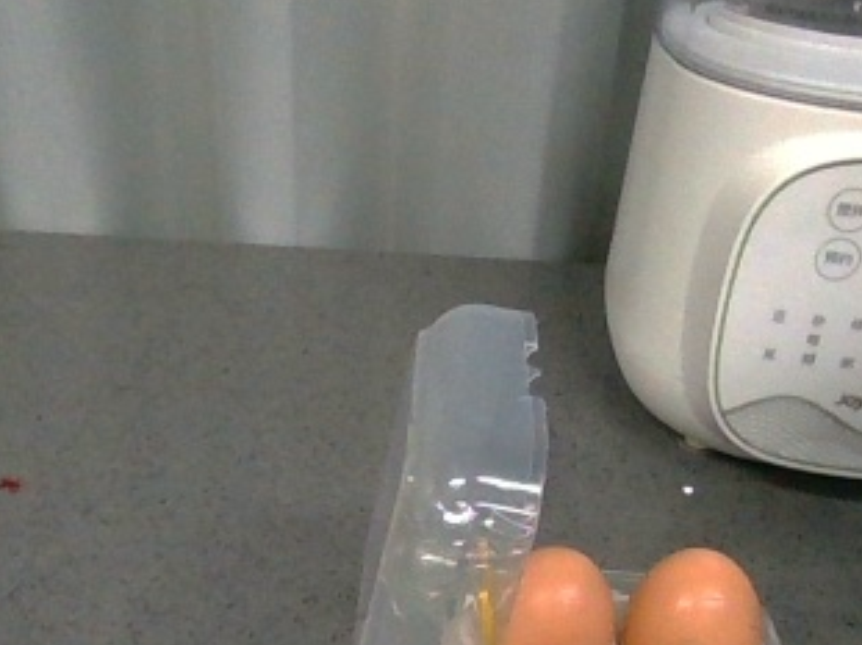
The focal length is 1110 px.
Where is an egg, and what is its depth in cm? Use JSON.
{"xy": [694, 621], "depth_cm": 31.7}
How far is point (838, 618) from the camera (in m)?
0.419
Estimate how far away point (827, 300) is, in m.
0.427
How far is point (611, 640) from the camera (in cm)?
33.0
